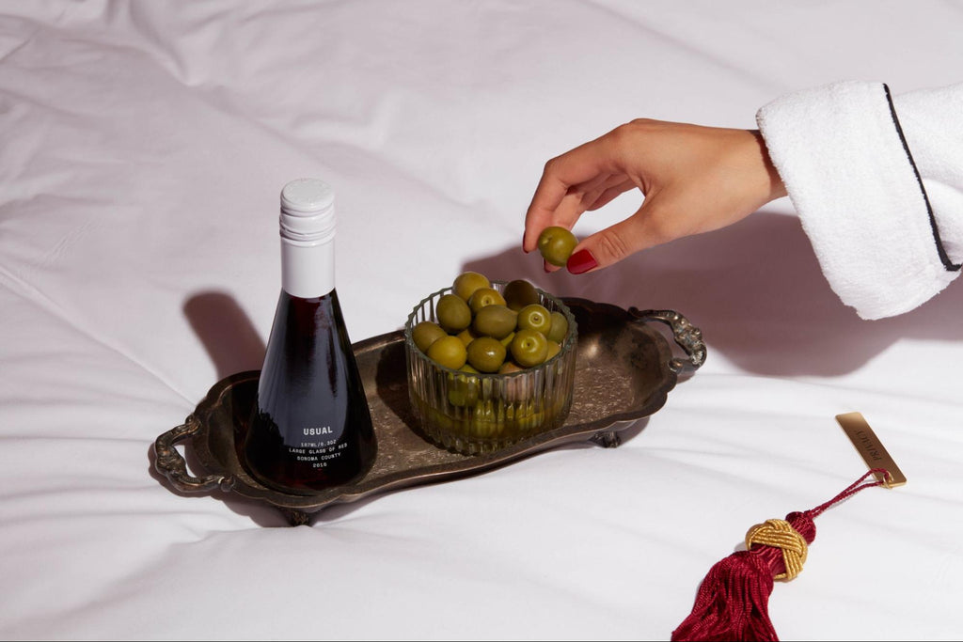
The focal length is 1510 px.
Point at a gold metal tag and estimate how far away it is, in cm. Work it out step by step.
Pixel: (871, 447)
Edge pixels: (844, 414), (900, 485)
Apparent size = sqrt((900 - 844)**2 + (485 - 414)**2) = 90 px
Physical size ~ 5.1 cm
Distance from the camera = focal length * physical size / apparent size = 1510 * 5.1 / 90 = 85.6 cm
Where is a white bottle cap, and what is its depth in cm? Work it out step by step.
Pixel: (307, 238)
Edge pixels: (307, 178), (307, 297)
Apparent size = 297 - 178 = 119 px
Physical size ~ 5.7 cm
Distance from the camera = focal length * physical size / apparent size = 1510 * 5.7 / 119 = 72.3 cm
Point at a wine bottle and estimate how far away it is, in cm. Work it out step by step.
Pixel: (309, 363)
Edge pixels: (307, 178), (309, 493)
Apparent size = sqrt((309 - 307)**2 + (493 - 178)**2) = 315 px
Physical size ~ 16.3 cm
Distance from the camera = focal length * physical size / apparent size = 1510 * 16.3 / 315 = 78.1 cm
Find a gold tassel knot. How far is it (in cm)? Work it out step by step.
Pixel: (781, 542)
Edge pixels: (757, 524), (802, 564)
Apparent size = sqrt((802 - 757)**2 + (564 - 524)**2) = 60 px
Physical size ~ 3.0 cm
Distance from the camera = focal length * physical size / apparent size = 1510 * 3.0 / 60 = 75.5 cm
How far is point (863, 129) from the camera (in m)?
0.833
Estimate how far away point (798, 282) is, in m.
0.980
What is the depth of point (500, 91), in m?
1.098
